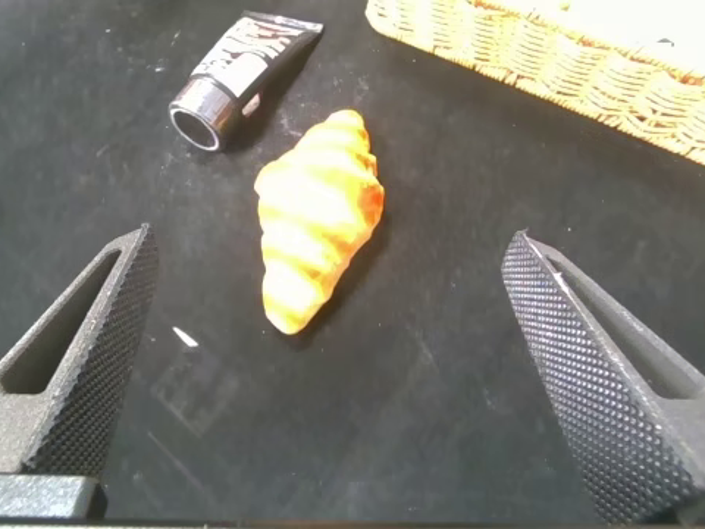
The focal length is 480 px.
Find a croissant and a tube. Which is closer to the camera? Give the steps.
Croissant: at (320, 213), depth ≈ 28.7 cm
Tube: at (240, 74), depth ≈ 34.3 cm
Compare the depths: 28.7 < 34.3
Closer: croissant
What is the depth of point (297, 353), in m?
0.308
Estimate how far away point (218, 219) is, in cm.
35.3
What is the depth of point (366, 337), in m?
0.300
